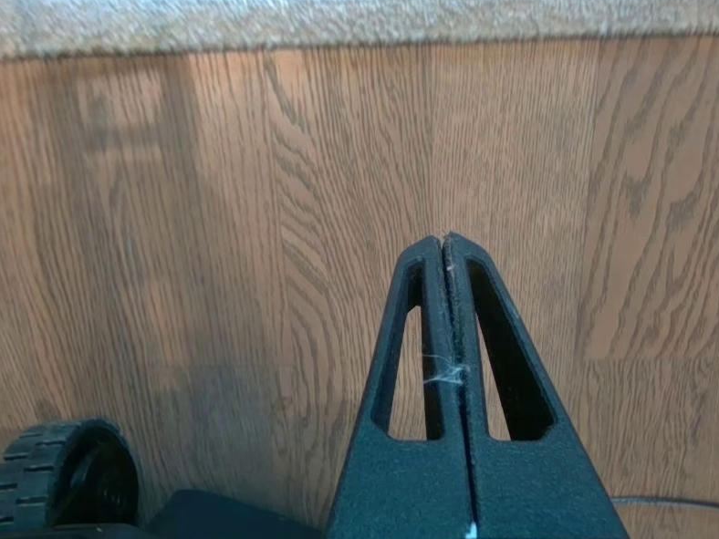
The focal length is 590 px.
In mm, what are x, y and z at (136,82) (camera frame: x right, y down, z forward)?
(-171, -144, 466)

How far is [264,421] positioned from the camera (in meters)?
0.561

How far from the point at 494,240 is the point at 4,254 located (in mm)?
421

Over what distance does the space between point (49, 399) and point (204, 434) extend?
150 mm

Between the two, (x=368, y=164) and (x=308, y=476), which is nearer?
(x=368, y=164)

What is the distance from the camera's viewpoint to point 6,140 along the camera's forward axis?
49.0 centimetres

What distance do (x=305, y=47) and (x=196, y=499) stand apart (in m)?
0.434

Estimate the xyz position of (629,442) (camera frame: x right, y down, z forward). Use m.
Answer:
(0.255, 0.164, 0.535)

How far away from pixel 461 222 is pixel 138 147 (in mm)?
267

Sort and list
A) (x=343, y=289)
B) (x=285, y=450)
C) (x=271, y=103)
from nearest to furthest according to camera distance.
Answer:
(x=271, y=103) → (x=343, y=289) → (x=285, y=450)

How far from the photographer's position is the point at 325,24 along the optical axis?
0.432 meters

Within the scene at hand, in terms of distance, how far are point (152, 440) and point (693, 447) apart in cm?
51.9

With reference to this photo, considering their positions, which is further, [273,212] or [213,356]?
[213,356]

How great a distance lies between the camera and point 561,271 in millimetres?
486

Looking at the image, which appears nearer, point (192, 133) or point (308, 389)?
point (192, 133)

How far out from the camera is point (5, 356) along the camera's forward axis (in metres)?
0.560

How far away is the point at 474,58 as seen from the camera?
437mm

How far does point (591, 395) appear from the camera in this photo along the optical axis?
522mm

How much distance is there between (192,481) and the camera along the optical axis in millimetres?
592

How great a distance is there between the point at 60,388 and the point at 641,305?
53.6 centimetres

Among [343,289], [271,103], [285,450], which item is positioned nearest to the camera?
[271,103]

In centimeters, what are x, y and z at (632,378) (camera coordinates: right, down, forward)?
(24.7, 9.9, 51.3)

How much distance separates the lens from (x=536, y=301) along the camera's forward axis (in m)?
0.496
